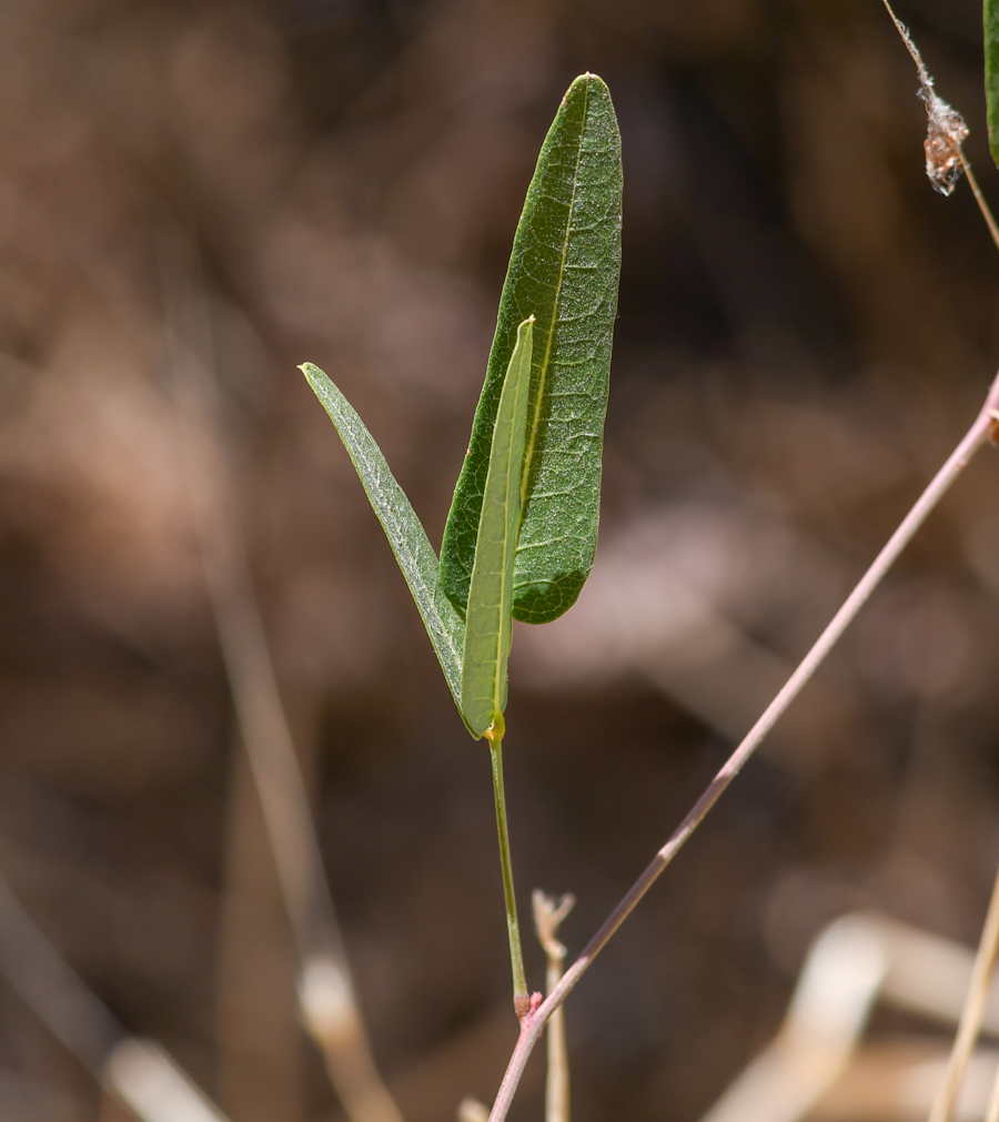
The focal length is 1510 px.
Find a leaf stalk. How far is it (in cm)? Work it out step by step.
Pixel: (507, 873)
Endpoints: (498, 718), (521, 1021)
Apparent size = sqrt((521 - 498)^2 + (1021 - 718)^2) = 304 px
Actual size: about 2.2 cm
Depth = focal length * actual size / apparent size = 1510 * 2.2 / 304 = 10.9 cm
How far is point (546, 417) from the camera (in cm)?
11.0
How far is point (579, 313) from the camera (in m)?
0.108
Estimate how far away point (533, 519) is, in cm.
11.4
